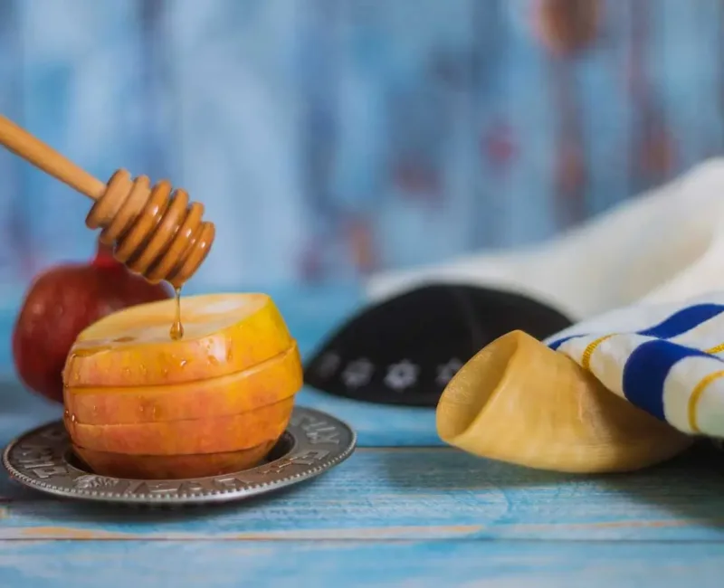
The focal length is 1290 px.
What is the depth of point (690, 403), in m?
0.449
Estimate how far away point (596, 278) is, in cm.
79.8
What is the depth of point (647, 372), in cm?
46.8
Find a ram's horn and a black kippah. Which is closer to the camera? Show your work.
Ram's horn: pixel (547, 414), depth: about 48.7 cm
Black kippah: pixel (422, 342), depth: about 64.5 cm
Compare the depths: 48.7 < 64.5
Closer: ram's horn
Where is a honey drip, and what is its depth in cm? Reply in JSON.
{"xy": [177, 318], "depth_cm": 49.2}
